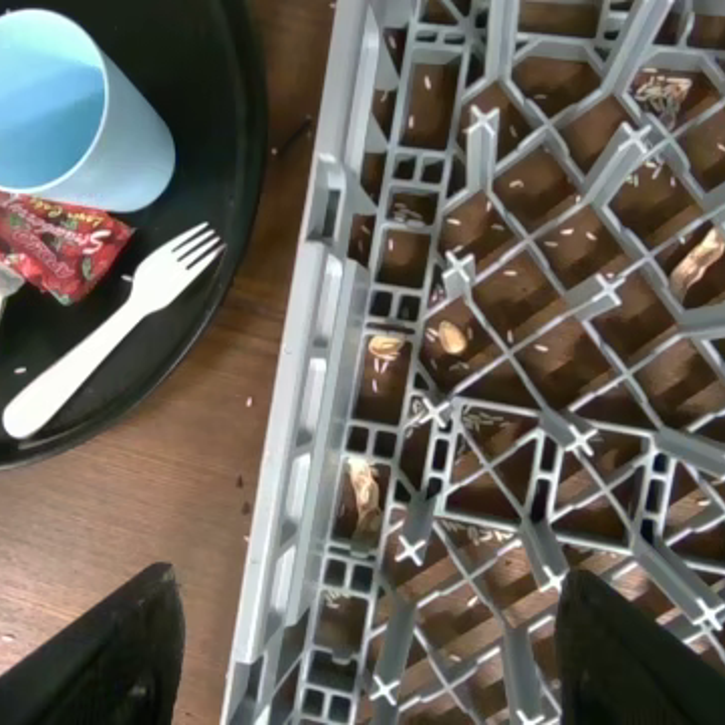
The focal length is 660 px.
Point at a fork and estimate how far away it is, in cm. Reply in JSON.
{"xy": [184, 258], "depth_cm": 34.4}
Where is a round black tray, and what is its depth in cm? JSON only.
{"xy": [178, 43], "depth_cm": 35.2}
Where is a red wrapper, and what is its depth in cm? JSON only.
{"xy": [57, 242], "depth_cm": 34.6}
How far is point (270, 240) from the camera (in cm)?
34.7
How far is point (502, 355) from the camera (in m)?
0.312
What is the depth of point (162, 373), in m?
0.340
